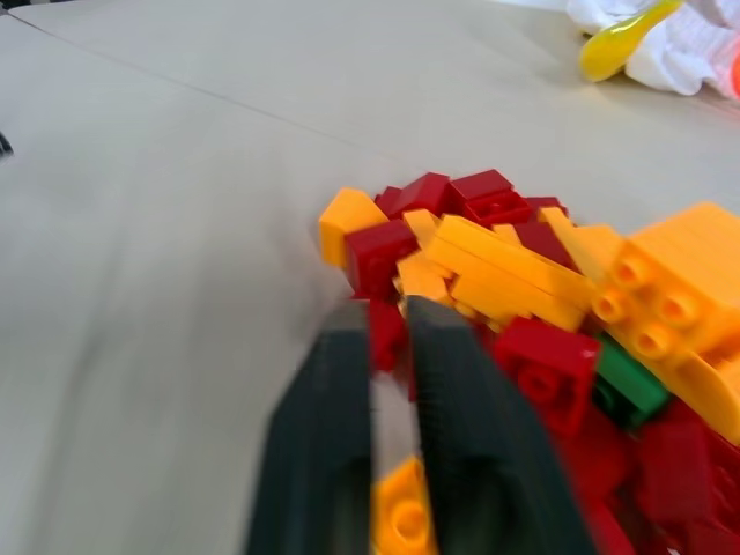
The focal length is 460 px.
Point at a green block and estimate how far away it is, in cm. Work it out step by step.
Pixel: (628, 392)
Endpoints: (597, 404), (638, 363)
Apparent span = √((638 − 597)² + (404 − 363)²) = 58 px
Real span ≈ 1.8 cm
Distance = focal length × real span ÷ apparent span = 460 × 1.8 ÷ 58 = 14.3 cm
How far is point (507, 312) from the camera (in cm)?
15.7
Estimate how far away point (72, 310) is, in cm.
19.5
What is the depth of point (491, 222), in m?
0.203
